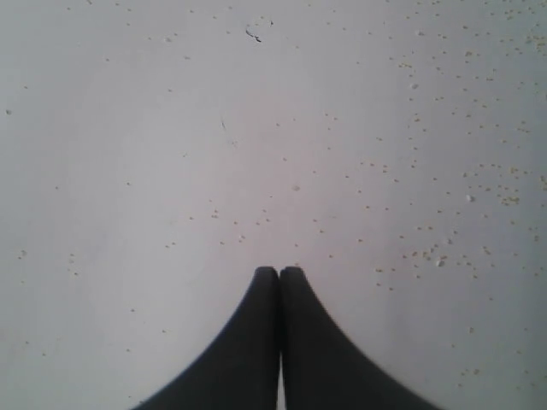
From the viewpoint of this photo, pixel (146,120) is 311 mm away.
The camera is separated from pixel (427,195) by 292 mm.
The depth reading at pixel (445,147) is 294 mm.
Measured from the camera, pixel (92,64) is 318 mm away.
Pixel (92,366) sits 296 mm from the camera.
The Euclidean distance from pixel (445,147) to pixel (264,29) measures 156 mm.
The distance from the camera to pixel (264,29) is 312 mm.
